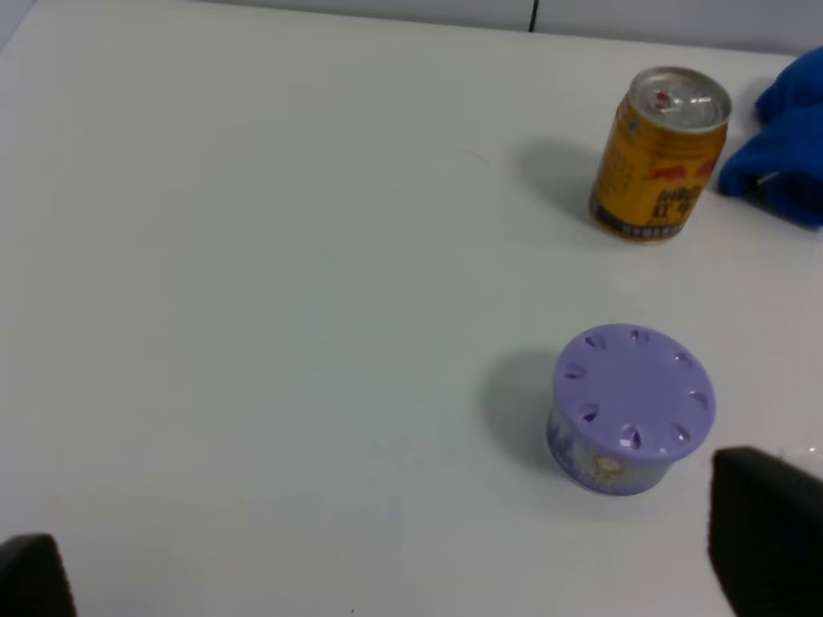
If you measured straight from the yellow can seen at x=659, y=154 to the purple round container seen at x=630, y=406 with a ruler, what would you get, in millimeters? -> It comes to 173 mm.
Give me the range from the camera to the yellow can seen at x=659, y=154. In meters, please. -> Somewhere near 0.469 m.
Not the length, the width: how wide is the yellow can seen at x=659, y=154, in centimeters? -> Close to 6.6 cm.
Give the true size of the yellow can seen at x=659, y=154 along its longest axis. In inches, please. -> It comes to about 4.3 in.
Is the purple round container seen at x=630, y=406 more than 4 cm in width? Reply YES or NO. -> YES
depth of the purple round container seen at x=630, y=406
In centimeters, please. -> 37.3 cm, roughly.
